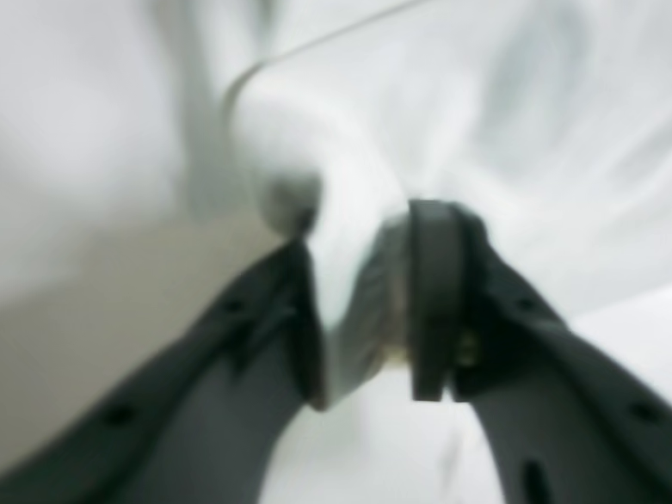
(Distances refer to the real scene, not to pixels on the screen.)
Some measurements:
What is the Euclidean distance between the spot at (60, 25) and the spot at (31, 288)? It's about 62 mm.
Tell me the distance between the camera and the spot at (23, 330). Around 115 mm.
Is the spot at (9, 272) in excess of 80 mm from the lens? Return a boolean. True
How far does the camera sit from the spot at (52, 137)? 117 mm.
